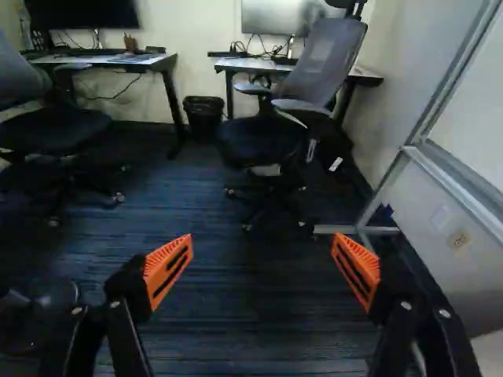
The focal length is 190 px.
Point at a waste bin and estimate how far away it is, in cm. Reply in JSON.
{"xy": [203, 110], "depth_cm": 175.5}
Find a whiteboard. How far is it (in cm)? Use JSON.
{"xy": [467, 129], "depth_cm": 78.1}
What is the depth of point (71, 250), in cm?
102.6
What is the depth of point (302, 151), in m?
0.912
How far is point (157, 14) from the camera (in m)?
1.452
